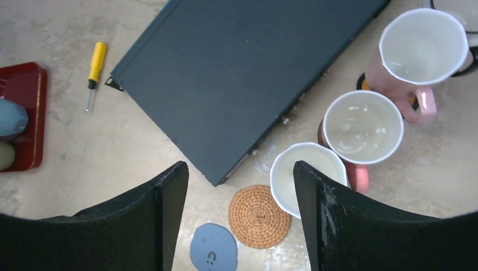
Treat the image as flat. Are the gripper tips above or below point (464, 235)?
above
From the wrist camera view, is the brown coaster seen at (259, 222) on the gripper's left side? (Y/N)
N
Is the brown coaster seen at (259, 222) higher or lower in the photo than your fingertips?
lower
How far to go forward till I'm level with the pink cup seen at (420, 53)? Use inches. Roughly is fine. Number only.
7
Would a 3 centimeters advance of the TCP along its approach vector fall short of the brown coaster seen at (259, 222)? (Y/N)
Y
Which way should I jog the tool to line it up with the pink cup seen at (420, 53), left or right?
right
